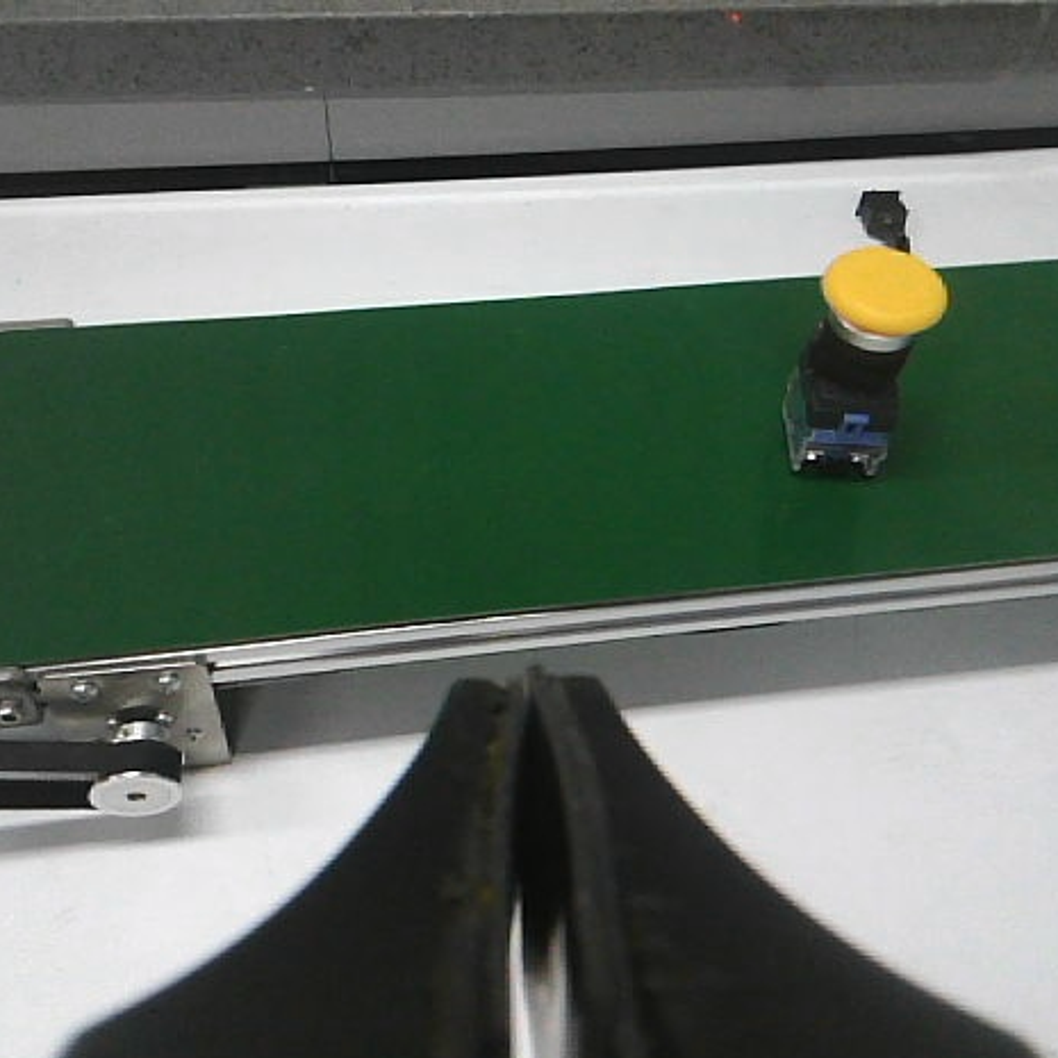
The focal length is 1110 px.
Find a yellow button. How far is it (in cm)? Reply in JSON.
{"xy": [879, 290], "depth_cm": 35.2}
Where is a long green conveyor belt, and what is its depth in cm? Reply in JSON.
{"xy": [105, 490], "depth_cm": 37.7}
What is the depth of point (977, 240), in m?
0.592
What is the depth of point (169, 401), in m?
0.404
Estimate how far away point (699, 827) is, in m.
0.087
